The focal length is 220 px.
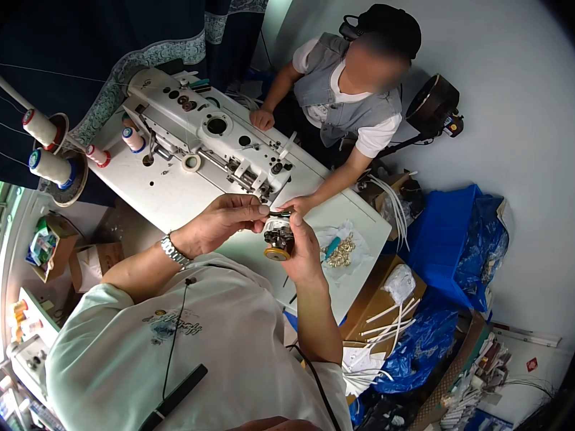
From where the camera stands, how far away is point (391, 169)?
5.450 feet

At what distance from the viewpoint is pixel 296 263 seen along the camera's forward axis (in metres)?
0.353

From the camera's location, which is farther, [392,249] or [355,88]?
[392,249]

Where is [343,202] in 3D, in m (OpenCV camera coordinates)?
(0.215, -0.052, 0.838)

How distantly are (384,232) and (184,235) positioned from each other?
0.804m

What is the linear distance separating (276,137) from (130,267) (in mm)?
631

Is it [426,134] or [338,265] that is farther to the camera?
[426,134]

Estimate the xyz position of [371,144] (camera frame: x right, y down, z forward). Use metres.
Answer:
(0.291, -0.248, 0.702)

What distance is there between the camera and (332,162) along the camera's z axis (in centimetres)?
102.0

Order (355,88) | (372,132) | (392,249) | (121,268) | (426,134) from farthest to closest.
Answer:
(392,249), (426,134), (372,132), (355,88), (121,268)

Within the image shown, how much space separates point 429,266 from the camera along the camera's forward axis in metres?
1.157

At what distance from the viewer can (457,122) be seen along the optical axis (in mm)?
752

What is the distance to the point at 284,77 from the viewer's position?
72.8 centimetres

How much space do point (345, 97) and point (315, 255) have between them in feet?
1.844

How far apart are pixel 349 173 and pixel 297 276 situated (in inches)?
20.85

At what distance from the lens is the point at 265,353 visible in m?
0.280

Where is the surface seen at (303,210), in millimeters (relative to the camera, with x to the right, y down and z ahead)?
(50, -17, 715)

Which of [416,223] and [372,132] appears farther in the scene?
[416,223]

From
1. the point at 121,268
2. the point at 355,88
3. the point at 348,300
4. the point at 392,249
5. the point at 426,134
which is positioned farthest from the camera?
the point at 392,249

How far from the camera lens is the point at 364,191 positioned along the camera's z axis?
1.420 meters

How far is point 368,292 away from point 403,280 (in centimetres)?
20.5

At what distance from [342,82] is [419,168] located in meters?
1.155

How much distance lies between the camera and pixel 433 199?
144.2 cm
